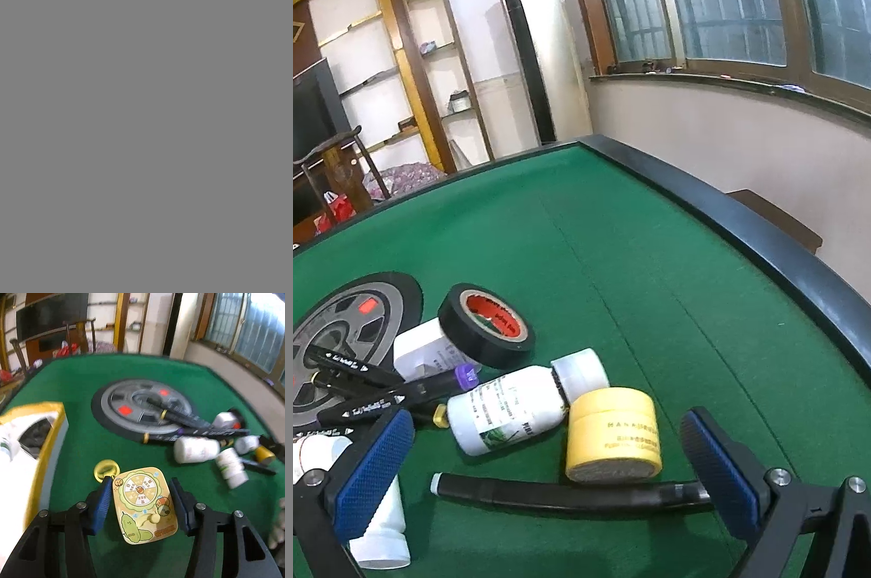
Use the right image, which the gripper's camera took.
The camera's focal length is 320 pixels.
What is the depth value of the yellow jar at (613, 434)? About 0.11 meters
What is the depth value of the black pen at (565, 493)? About 0.12 meters
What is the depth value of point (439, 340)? About 0.17 meters
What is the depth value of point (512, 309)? About 0.21 meters
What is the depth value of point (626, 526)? About 0.11 meters
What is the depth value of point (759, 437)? About 0.13 meters
